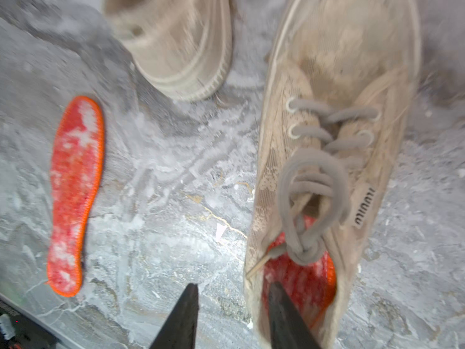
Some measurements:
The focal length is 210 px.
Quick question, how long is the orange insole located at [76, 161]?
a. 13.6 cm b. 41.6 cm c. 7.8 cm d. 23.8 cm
d

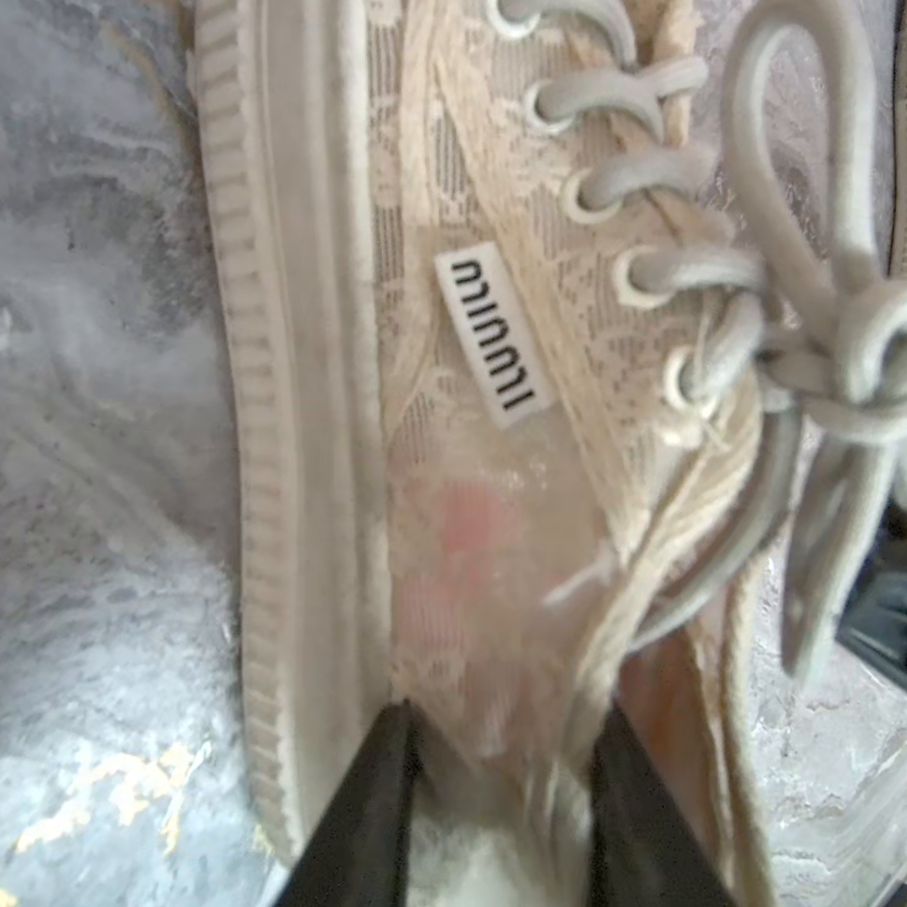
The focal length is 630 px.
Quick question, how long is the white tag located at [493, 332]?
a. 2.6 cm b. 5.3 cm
a

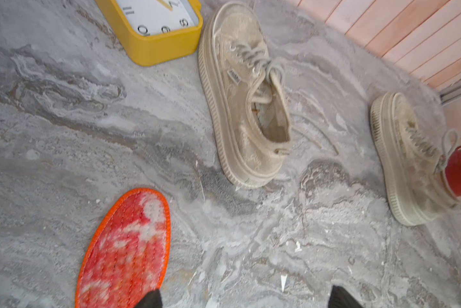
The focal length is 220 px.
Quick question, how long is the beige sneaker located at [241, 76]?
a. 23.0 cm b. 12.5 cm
a

